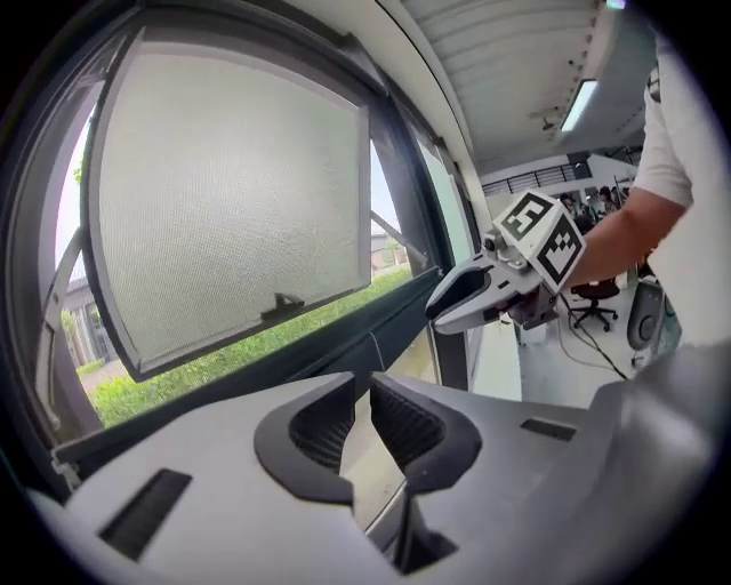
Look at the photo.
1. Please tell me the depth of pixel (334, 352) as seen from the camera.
7.7 inches
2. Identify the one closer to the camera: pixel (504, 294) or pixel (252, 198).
pixel (504, 294)
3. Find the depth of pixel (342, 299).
25.5 inches
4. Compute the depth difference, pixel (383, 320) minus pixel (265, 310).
-6.7 inches
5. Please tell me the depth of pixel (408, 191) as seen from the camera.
21.5 inches
